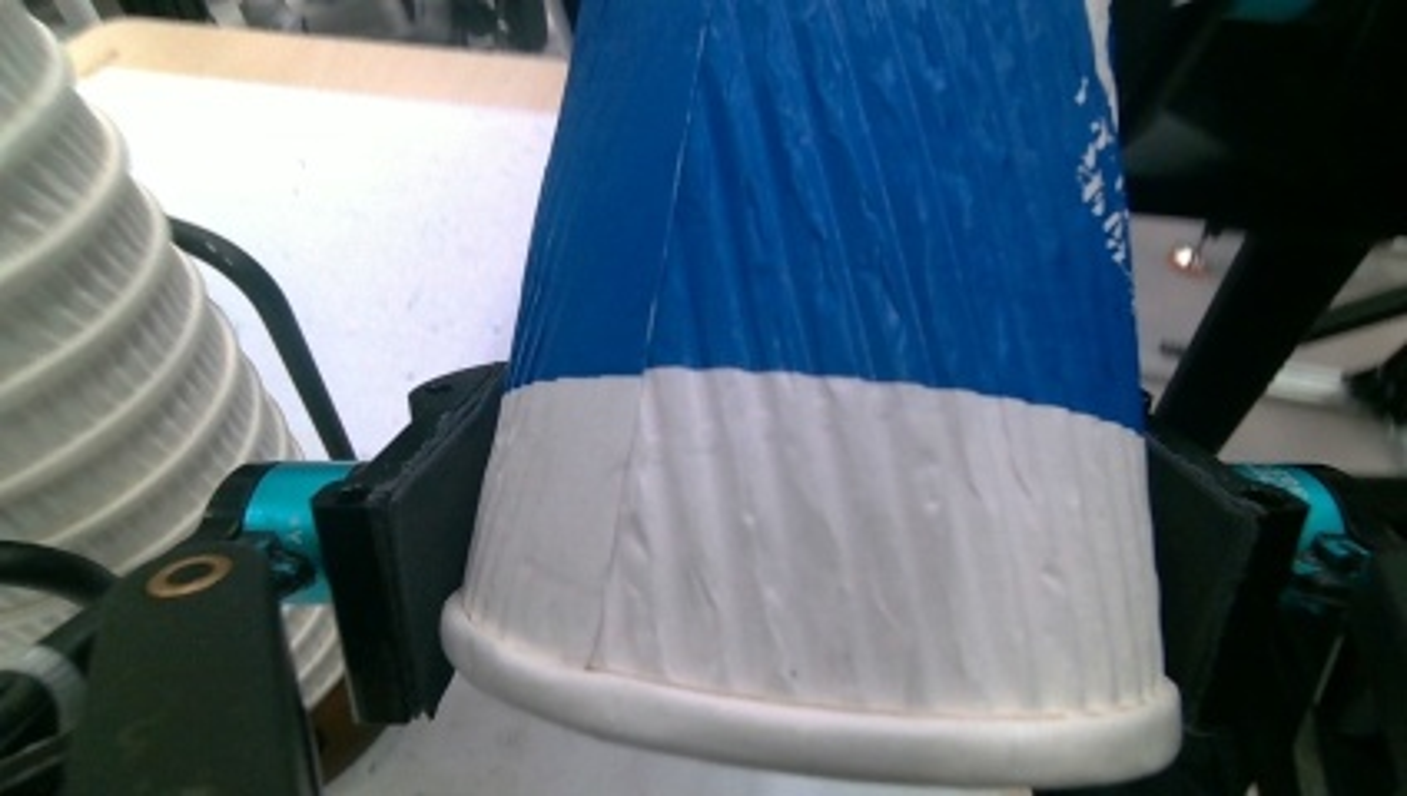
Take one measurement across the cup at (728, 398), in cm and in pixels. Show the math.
Physical size ≈ 6.2 cm
Endpoints: (502, 398), (1139, 398)
Size in the image = 1139 − 502 = 637 px
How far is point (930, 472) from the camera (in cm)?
6.0
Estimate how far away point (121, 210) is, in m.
0.116
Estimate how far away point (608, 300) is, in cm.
6.6
